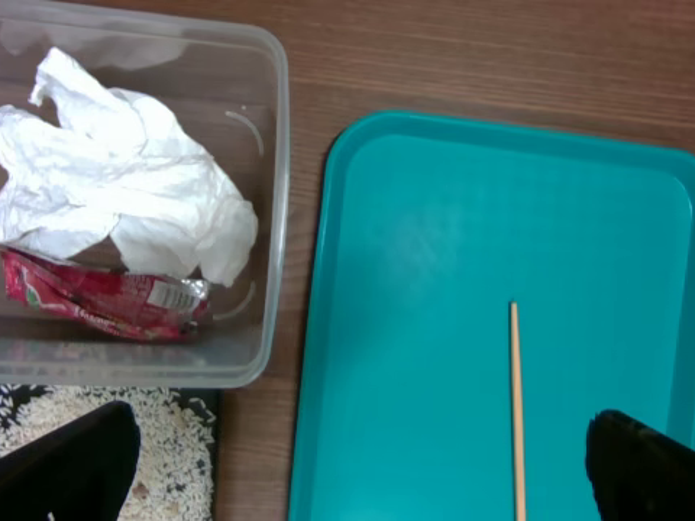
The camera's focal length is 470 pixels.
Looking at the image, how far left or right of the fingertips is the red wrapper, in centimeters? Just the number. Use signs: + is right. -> -14.9
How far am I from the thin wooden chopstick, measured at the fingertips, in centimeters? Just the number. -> 28.3
